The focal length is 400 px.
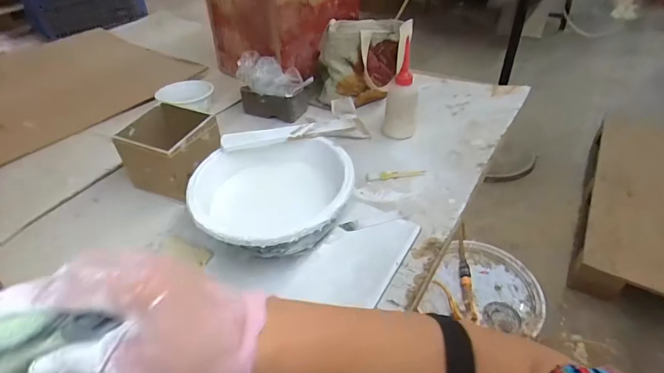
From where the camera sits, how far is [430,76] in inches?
37.46

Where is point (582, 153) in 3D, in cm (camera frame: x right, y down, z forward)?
(98.4, -13.0, 157.5)

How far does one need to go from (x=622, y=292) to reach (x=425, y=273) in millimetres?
936

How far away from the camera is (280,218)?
573 mm

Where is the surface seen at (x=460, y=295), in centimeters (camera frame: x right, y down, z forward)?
(29.9, 25.4, 93.2)

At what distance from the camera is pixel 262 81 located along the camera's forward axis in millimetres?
798

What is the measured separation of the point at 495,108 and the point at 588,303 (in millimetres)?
723

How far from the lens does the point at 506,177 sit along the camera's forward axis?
5.596 ft

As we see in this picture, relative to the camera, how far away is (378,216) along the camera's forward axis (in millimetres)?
582

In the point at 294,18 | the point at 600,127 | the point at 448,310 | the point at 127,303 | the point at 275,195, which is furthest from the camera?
the point at 600,127

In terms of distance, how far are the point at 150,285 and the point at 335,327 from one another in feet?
0.40

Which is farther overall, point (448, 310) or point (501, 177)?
point (501, 177)

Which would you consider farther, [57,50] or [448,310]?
[57,50]

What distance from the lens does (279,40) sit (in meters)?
0.81

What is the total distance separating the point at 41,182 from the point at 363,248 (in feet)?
1.88

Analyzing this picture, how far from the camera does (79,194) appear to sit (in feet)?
2.17

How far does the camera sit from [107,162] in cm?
73.0

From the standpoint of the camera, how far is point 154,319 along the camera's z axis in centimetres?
21.5

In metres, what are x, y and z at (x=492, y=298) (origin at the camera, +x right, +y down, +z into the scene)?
(0.371, 0.259, 0.925)

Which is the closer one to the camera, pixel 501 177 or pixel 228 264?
pixel 228 264

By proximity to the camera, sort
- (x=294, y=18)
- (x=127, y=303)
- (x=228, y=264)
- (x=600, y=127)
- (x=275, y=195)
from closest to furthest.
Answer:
(x=127, y=303)
(x=228, y=264)
(x=275, y=195)
(x=294, y=18)
(x=600, y=127)

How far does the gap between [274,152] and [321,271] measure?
0.20 meters

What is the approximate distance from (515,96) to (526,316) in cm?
47.9
